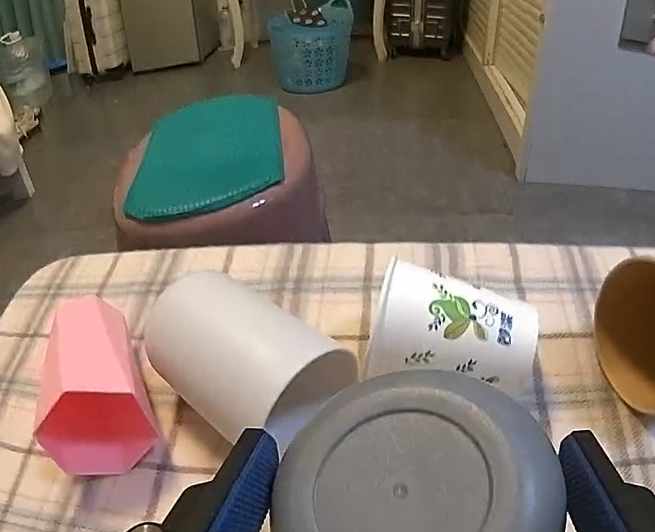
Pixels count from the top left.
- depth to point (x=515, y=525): 7.8 centimeters.
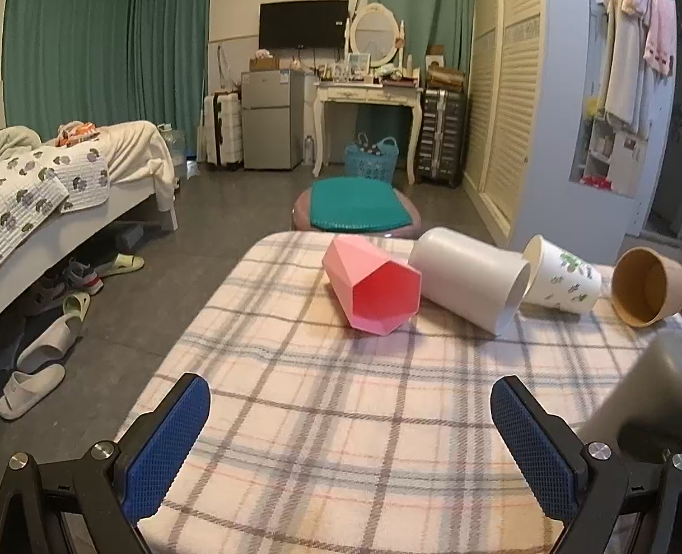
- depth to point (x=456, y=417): 21.6 centimeters.
